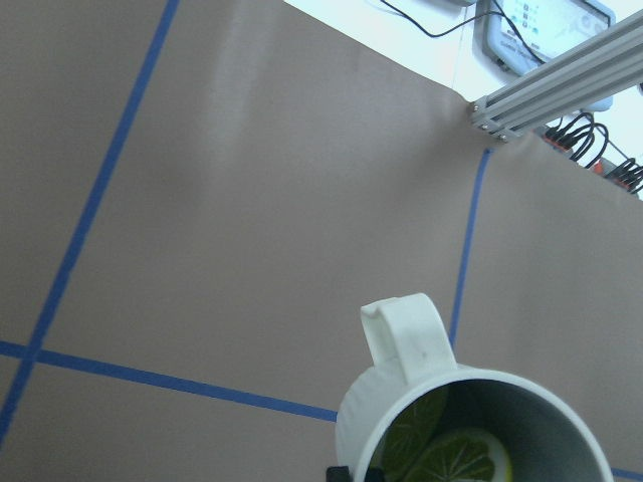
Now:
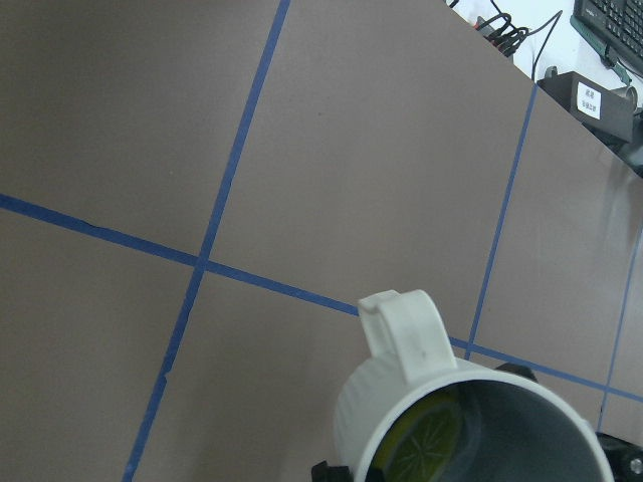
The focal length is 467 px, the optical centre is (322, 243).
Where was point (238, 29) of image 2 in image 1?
[446, 238]
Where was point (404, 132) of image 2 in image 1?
[573, 288]
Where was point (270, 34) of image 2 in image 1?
[468, 235]
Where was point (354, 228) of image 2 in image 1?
[547, 382]
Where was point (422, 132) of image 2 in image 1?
[587, 284]
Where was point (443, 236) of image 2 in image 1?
[618, 374]
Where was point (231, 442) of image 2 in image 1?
out of view
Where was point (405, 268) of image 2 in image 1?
[592, 411]
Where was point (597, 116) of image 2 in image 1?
out of view
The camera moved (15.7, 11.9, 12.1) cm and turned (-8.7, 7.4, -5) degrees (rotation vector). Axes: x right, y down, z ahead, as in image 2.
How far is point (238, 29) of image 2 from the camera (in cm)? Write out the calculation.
In image 1: (446, 238)
Lens distortion: small
Without the rotation = (446, 238) rotated by (8.7, -7.4, 5) degrees = (387, 176)
Disparity in x = 387 − 238 = 149 px
Pixels from centre = 387 − 322 = 65 px
Depth = (focal length × move right − pixels from centre × move ahead) / disparity = (467 × 15.7 − 65 × 12.1) / 149 = (7331.9 − 786.5) / 149 = 6545.4 / 149 = 43.9 cm
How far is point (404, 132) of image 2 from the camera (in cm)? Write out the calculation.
In image 1: (573, 288)
Lens distortion: small
Without the rotation = (573, 288) rotated by (8.7, -7.4, 5) degrees = (497, 234)
Disparity in y = 234 − 132 = 102 px
Pixels from centre = 234 − 243 = -9 px
Depth = (focal length × move down − pixels from centre × move ahead) / disparity = (467 × 11.9 − (-9) × 12.1) / 102 = (5557.3 − (-108.9)) / 102 = 5666.2 / 102 = 55.6 cm
